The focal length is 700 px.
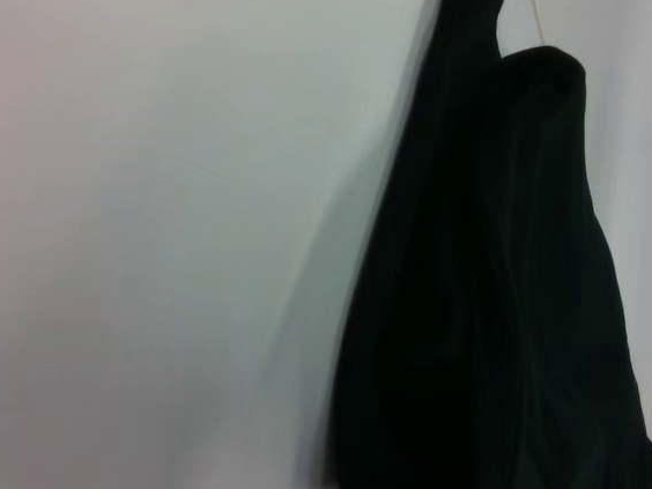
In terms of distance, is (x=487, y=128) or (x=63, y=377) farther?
(x=487, y=128)

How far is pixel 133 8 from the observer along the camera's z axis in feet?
0.40

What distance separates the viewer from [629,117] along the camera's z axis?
671 millimetres

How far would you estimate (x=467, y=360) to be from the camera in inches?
7.63

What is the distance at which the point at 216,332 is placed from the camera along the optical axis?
14.1 centimetres

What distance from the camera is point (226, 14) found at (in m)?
0.14

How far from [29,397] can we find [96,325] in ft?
0.05

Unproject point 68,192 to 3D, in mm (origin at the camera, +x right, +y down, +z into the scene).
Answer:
(-40, -8, 110)

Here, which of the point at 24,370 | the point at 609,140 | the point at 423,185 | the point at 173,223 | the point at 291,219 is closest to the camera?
the point at 24,370

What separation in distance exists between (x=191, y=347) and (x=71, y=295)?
3.1cm

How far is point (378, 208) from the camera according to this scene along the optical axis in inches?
8.17

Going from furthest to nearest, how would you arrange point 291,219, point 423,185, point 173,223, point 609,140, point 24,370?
point 609,140 → point 423,185 → point 291,219 → point 173,223 → point 24,370

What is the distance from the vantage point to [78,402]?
0.11 metres

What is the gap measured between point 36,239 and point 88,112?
0.02 meters

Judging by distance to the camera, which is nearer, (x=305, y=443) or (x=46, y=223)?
(x=46, y=223)

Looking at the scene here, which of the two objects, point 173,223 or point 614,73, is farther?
point 614,73

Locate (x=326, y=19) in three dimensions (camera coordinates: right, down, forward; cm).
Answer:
(0.0, -5.8, 18.2)

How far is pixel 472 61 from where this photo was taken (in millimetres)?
260

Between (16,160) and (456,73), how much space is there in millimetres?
176

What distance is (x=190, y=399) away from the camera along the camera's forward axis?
0.13 metres

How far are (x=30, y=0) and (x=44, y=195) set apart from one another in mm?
29

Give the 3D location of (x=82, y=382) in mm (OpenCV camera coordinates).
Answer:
(-39, 22, 112)

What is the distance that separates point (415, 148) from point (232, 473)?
0.394 ft
